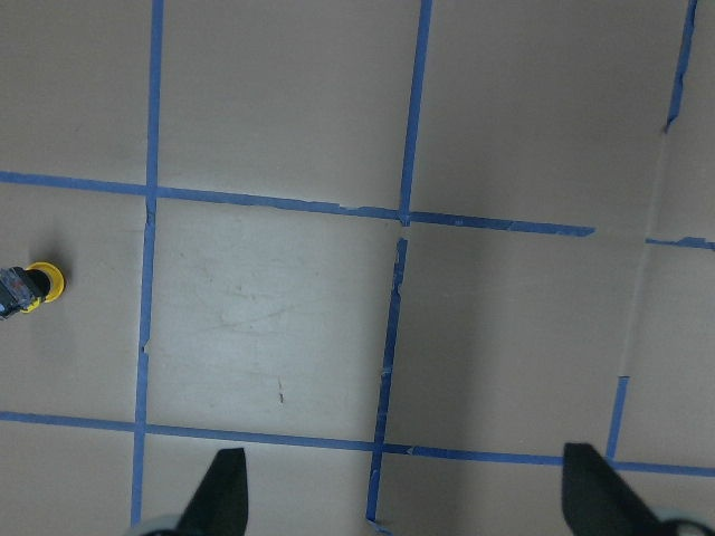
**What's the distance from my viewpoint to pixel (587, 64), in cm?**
47.6 centimeters.

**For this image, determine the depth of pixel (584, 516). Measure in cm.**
13.0 centimeters.

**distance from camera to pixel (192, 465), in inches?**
20.9 inches.

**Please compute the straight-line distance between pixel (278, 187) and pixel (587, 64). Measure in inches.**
12.1 inches.

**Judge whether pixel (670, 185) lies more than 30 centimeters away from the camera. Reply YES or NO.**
YES.

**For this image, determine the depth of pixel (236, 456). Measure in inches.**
5.4 inches.

